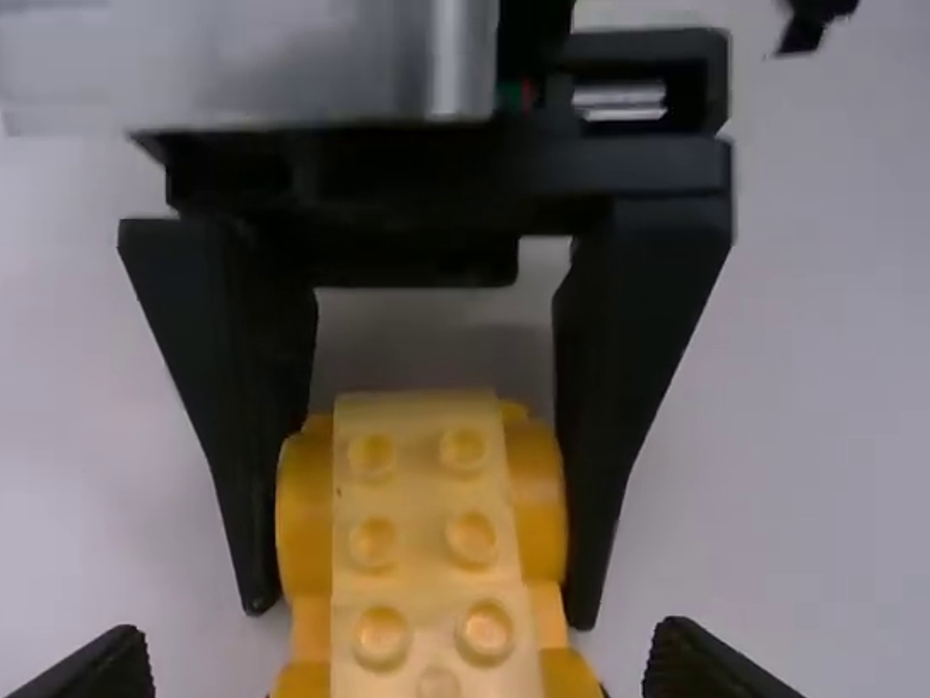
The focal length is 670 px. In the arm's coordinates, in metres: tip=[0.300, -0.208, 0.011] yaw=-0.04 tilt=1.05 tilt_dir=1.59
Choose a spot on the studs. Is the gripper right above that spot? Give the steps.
Studs: at (383, 637)
Where the gripper would land: (406, 673)
Offset right in the picture ≈ -0.004 m
Offset up in the picture ≈ 0.006 m
Picture right, in the arm's axes = (cos(yaw), sin(yaw)) = (cos(-0.04), sin(-0.04)) = (0.999, -0.040)
Picture up, in the arm's axes = (-sin(yaw), cos(yaw)) = (0.040, 0.999)
Move = offset right × picture right + offset up × picture up = -0.004 × (0.999, -0.040) + 0.006 × (0.040, 0.999) = (-0.004, 0.006) m
Target = tip + move = (0.300, -0.208) + (-0.004, 0.006) = (0.296, -0.202) m
Length of the move = √((-0.004)² + 0.006²) = 0.007 m
Lined up (within 0.02 m)? 0.007 < 0.02, so yes
